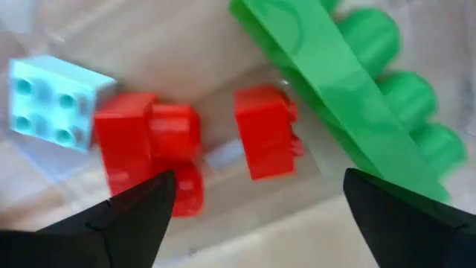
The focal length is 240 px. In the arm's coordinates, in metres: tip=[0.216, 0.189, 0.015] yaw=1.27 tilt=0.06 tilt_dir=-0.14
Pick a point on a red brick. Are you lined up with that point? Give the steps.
Red brick: pixel (262, 133)
Where the gripper would land: (257, 150)
Offset right in the image ≈ -0.002 m
Offset up in the image ≈ 0.026 m
Image right, in the arm's axes = (cos(yaw), sin(yaw)) = (cos(1.27), sin(1.27)) = (0.296, 0.955)
Image up, in the arm's axes = (-sin(yaw), cos(yaw)) = (-0.955, 0.296)
Move = offset right × image right + offset up × image up = -0.002 × (0.296, 0.955) + 0.026 × (-0.955, 0.296) = (-0.025, 0.006) m
Goal = tip + move = (0.216, 0.189) + (-0.025, 0.006) = (0.191, 0.195) m
Distance to move = √((-0.025)² + 0.006²) = 0.026 m
Lined up (within 0.02 m)? 0.026 ≥ 0.02, so no
